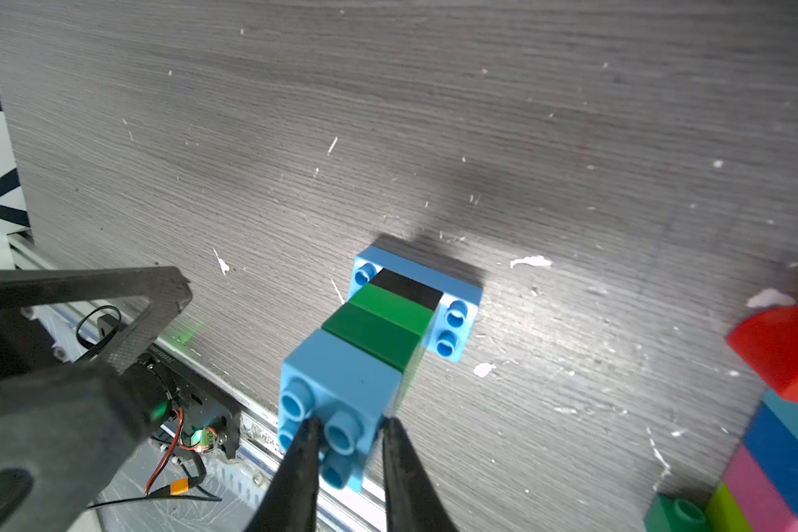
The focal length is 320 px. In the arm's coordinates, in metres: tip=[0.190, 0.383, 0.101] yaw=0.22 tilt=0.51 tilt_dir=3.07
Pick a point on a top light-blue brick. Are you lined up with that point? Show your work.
Top light-blue brick: at (337, 388)
Going straight down, the gripper lands at: (359, 432)
Gap right in the image ~ -0.006 m
Gap up in the image ~ 0.016 m
Image right, in the arm's axes = (cos(yaw), sin(yaw)) = (cos(0.22), sin(0.22)) = (0.976, 0.218)
Image up, in the arm's axes = (-sin(yaw), cos(yaw)) = (-0.218, 0.976)
Move = gap right * image right + gap up * image up = -0.006 * (0.976, 0.218) + 0.016 * (-0.218, 0.976) = (-0.009, 0.014) m
New position = tip + move = (0.190, 0.383) + (-0.009, 0.014) = (0.181, 0.397) m
Distance to move = sqrt((-0.009)**2 + 0.014**2) = 0.017 m
Lined up (within 0.02 m)? 0.017 < 0.02, so yes
